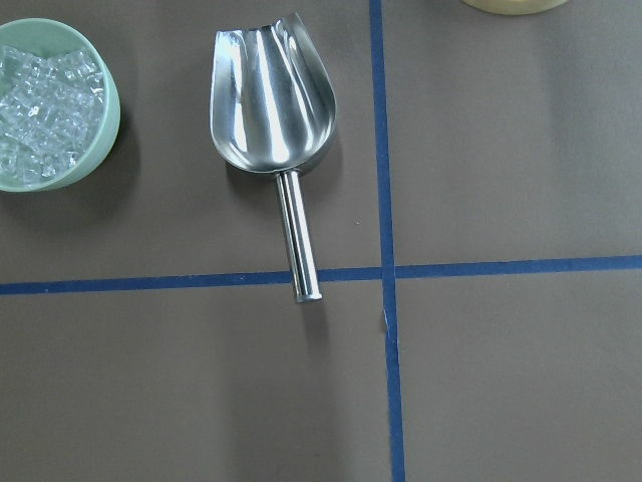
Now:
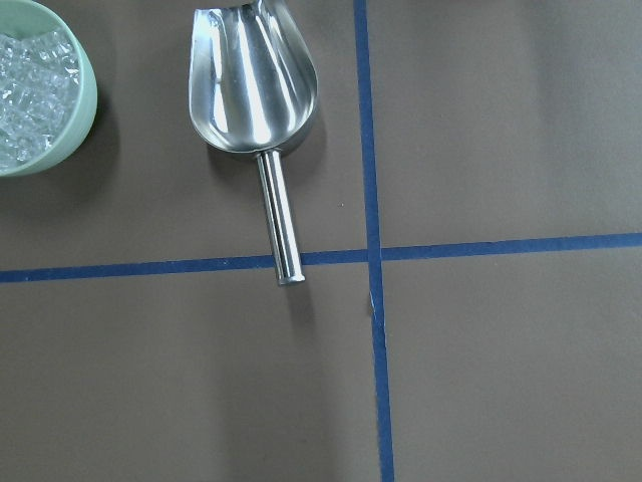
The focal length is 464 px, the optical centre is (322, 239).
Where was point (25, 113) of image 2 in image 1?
[50, 130]
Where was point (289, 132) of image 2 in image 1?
[307, 151]
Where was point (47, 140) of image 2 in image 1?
[72, 156]
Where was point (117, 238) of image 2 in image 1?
[136, 252]
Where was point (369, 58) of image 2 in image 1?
[385, 80]
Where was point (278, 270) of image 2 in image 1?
[296, 288]
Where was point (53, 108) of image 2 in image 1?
[77, 126]
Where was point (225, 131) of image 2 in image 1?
[244, 150]
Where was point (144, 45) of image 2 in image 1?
[166, 64]
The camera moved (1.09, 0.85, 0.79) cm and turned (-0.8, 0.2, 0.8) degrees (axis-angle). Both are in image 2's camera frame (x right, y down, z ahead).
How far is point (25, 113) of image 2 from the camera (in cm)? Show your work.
Match in image 1: (50, 130)
Lens distortion: small
Without the rotation = (50, 130) rotated by (0.8, -0.2, -0.8) degrees = (45, 127)
Disparity in x = 45 - 25 = 20 px
Pixels from centre = 45 - 322 = -277 px
Depth = (focal length * move right - pixels from centre * move ahead) / disparity = (464 * 1.09 - (-277) * 0.79) / 20 = (505.76 - (-218.83)) / 20 = 724.59 / 20 = 36.2 cm
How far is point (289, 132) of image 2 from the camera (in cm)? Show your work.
Match in image 1: (307, 151)
Lens distortion: small
Without the rotation = (307, 151) rotated by (0.8, -0.2, -0.8) degrees = (304, 144)
Disparity in x = 304 - 289 = 15 px
Pixels from centre = 304 - 322 = -18 px
Depth = (focal length * move right - pixels from centre * move ahead) / disparity = (464 * 1.09 - (-18) * 0.79) / 15 = (505.76 - (-14.22)) / 15 = 519.98 / 15 = 34.7 cm
